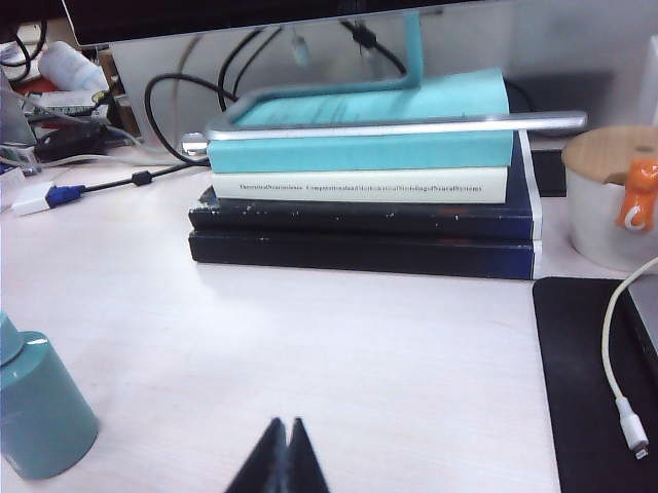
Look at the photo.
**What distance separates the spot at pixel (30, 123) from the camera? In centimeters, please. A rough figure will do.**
75 cm

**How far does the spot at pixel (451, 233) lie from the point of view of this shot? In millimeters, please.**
359 mm

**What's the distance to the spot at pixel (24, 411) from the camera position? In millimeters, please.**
239 mm

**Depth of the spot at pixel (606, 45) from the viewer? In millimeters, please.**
503 mm

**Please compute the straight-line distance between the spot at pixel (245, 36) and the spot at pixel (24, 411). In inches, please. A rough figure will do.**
18 in

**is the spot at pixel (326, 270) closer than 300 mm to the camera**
no

